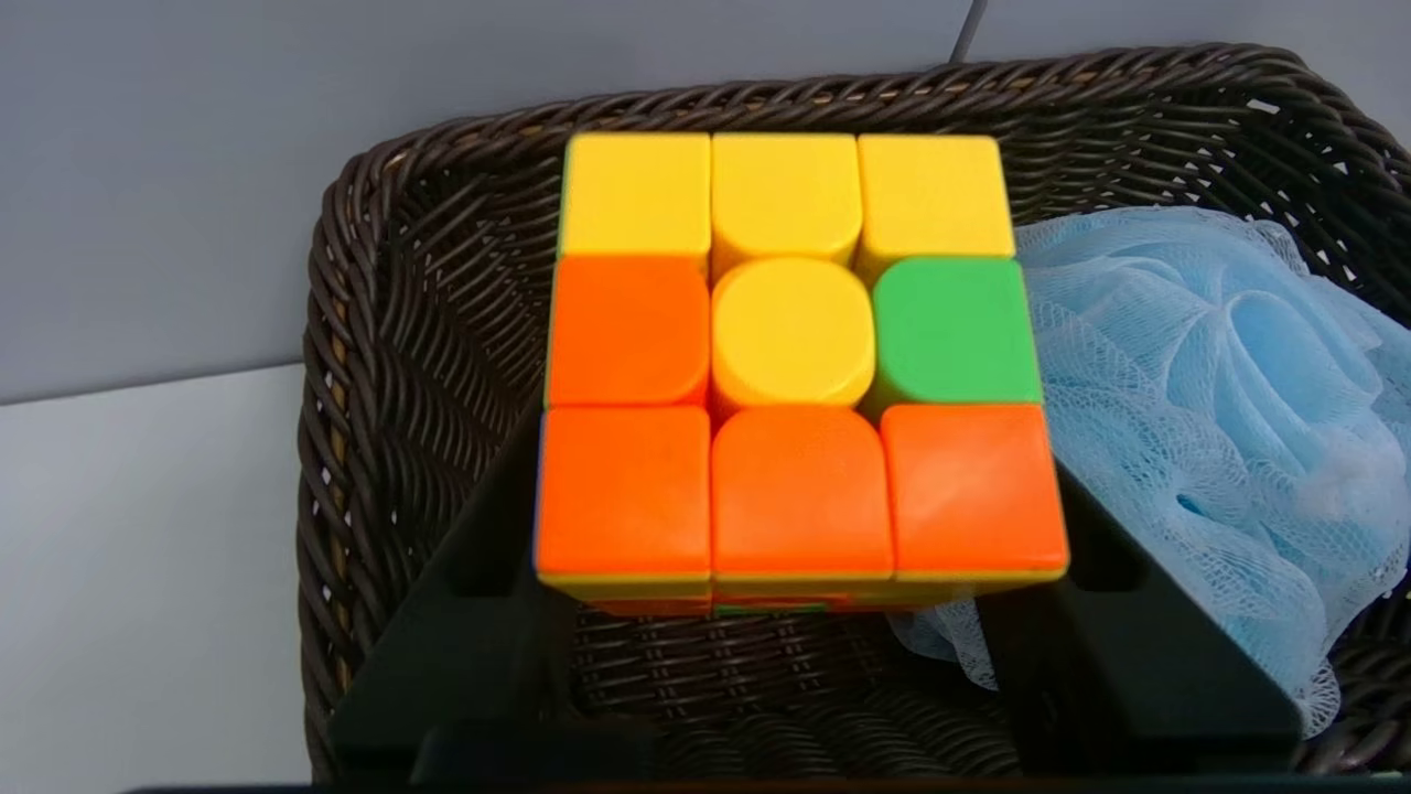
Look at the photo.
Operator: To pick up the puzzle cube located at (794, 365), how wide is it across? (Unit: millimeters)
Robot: Probably around 19 millimeters.
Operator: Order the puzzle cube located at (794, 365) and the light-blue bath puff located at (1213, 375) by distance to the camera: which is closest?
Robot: Should be the puzzle cube.
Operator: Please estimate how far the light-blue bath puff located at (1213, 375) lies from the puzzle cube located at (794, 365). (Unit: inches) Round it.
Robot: I get 5 inches.
